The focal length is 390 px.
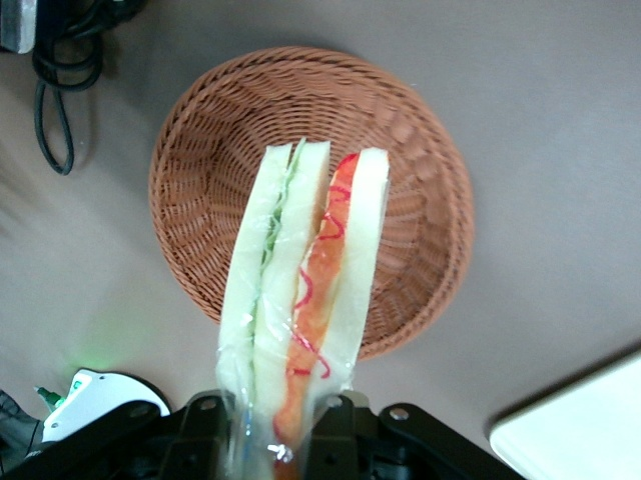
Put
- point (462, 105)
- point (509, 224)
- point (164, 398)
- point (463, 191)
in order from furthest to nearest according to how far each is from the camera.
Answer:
point (164, 398), point (509, 224), point (462, 105), point (463, 191)

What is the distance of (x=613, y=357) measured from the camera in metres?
0.38

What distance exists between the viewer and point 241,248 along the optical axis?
0.15m

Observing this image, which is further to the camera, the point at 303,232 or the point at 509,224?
the point at 509,224

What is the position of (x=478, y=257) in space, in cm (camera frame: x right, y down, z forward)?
(14.9, 1.2, 37.3)

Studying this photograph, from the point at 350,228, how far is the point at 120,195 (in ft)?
1.24

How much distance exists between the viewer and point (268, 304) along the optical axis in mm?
134

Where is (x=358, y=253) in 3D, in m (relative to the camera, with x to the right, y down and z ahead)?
(0.013, 0.003, 0.144)

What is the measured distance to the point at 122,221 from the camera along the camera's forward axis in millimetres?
452

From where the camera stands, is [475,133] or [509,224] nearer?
[475,133]

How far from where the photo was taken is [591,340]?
38.1 centimetres

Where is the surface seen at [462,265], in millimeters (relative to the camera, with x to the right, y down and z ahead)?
(114, 17, 318)

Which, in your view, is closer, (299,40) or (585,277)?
(299,40)

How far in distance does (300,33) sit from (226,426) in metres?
0.32

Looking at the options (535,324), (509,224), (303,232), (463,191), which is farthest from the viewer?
(535,324)

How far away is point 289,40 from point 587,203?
0.29 m

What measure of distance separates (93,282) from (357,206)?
0.47 meters

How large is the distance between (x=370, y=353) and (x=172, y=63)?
1.091 feet

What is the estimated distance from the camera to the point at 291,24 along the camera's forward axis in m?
0.33

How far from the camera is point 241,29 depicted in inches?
13.22

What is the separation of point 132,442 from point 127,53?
38.0cm

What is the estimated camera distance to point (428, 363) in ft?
1.44

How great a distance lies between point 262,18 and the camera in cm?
32.8
